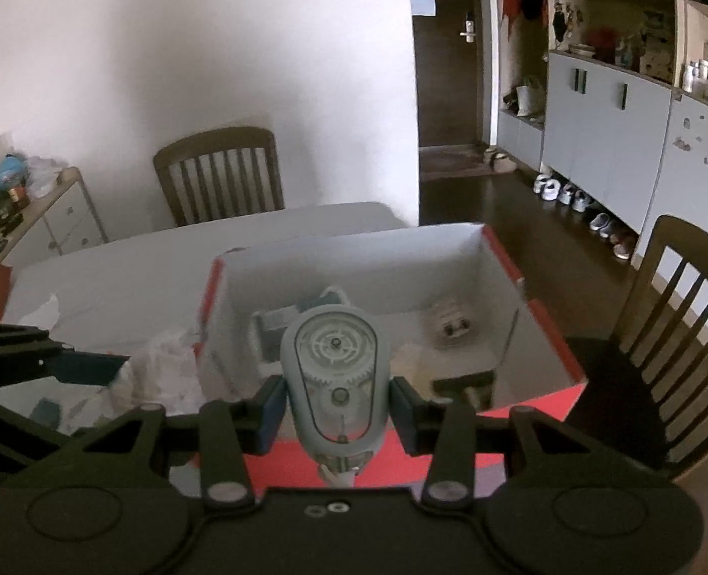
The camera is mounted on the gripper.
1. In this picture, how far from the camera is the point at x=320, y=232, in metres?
0.597m
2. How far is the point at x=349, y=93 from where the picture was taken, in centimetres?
117.9cm
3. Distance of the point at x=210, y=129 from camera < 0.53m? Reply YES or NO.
NO
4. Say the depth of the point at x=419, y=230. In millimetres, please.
373mm
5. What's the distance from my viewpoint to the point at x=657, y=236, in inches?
23.4in
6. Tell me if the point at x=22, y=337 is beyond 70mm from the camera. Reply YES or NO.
YES
